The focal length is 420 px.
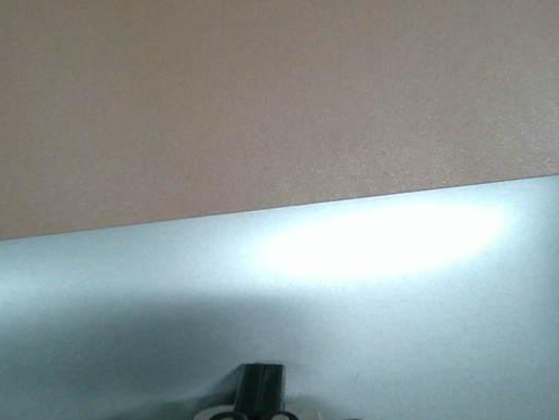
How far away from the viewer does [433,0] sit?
0.198 m

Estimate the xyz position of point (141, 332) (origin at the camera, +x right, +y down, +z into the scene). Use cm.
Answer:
(-5.3, 4.7, 15.8)

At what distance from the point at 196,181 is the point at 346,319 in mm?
84

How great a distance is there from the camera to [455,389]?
0.166 meters

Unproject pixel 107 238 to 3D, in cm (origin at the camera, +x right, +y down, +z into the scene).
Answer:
(-6.6, 1.1, 16.3)

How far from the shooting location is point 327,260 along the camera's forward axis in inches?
6.67

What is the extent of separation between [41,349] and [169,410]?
5.3cm

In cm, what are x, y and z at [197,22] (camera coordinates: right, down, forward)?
(-3.6, -8.1, 18.7)

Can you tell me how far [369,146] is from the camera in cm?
18.5

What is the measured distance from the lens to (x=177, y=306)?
16.1 centimetres

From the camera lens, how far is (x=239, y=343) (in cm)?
16.1

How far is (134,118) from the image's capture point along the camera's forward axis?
0.585 feet

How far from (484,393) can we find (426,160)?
102 mm

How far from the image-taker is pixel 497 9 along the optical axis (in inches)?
7.90

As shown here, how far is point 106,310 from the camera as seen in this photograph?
0.159 m

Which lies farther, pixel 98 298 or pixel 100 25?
pixel 100 25

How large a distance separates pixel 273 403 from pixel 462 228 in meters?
0.107

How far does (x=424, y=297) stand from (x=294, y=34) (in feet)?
0.419

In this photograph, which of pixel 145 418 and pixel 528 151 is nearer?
pixel 145 418

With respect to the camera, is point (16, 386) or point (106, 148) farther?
point (106, 148)

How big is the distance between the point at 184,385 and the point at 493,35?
0.207 m
